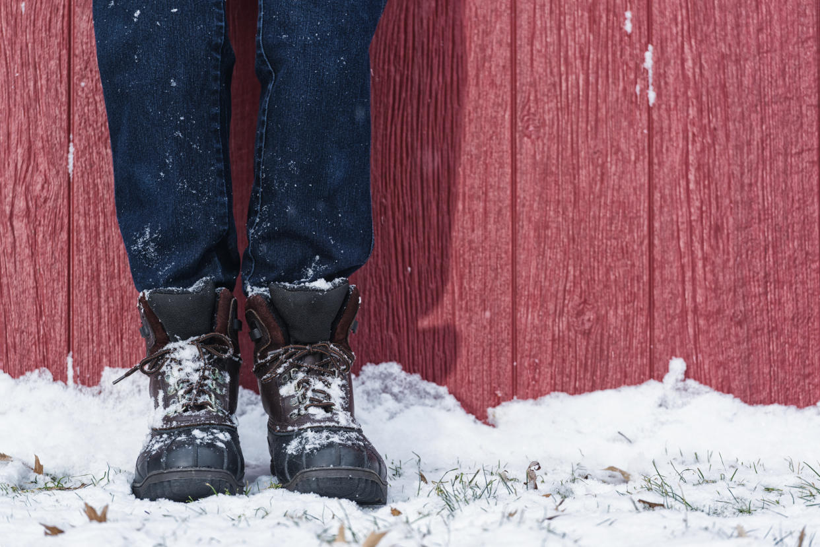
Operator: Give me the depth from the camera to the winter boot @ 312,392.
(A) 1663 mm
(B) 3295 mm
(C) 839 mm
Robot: C
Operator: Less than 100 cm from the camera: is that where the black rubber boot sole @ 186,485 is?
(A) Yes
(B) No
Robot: A
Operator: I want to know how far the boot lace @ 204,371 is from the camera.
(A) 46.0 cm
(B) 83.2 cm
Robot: B
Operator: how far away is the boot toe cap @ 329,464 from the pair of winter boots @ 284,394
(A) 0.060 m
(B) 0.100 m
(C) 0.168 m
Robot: B
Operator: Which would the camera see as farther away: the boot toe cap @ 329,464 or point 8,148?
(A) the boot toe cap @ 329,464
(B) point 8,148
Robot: B
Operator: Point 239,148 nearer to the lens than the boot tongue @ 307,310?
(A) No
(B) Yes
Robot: A
